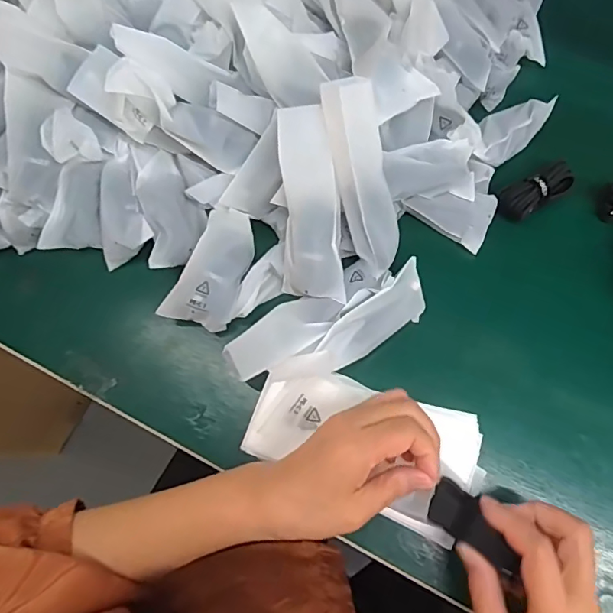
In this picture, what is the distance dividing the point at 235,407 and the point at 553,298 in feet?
0.975

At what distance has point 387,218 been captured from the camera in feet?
1.275

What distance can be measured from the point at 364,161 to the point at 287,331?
0.475ft

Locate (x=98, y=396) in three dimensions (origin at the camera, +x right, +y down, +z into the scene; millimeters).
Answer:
(-172, 74, 445)

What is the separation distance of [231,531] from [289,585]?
0.113 metres

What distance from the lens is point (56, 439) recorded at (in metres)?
1.176

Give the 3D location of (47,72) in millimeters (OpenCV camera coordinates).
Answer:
(-218, -202, 442)

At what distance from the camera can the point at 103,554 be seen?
0.343m

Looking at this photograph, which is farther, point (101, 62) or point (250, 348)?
point (101, 62)

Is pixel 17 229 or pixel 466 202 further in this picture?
pixel 17 229

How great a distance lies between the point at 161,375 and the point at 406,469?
0.757 feet

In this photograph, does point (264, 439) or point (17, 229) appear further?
point (17, 229)

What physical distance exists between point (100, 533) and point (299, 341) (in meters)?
0.181

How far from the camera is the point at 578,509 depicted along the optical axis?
1.179ft

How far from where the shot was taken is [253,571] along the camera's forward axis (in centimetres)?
41.3

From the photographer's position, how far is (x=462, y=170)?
1.287 ft

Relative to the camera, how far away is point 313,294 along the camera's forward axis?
0.405 meters

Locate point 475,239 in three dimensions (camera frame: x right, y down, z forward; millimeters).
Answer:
(153, -61, 419)

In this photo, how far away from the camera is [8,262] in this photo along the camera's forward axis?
1.610 feet

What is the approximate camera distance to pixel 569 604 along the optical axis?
27.2 centimetres

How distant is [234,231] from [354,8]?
222 millimetres
